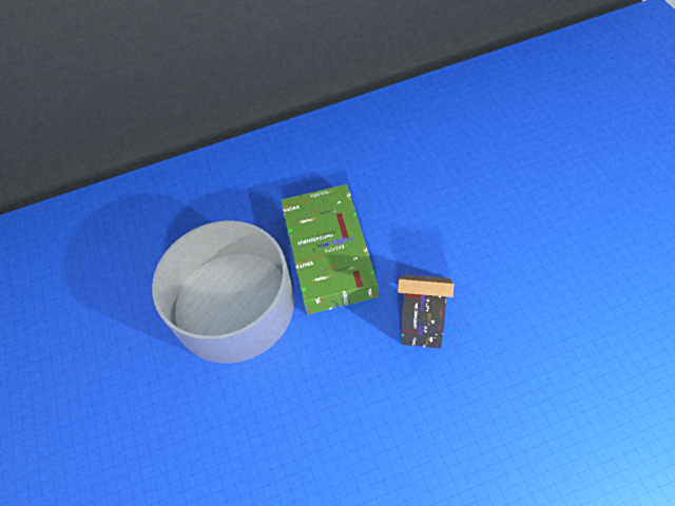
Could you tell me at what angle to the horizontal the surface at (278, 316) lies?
89°
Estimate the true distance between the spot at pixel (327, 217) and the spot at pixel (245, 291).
17.2cm
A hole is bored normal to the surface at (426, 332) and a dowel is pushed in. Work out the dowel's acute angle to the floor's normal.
90°
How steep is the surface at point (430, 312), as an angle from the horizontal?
0°
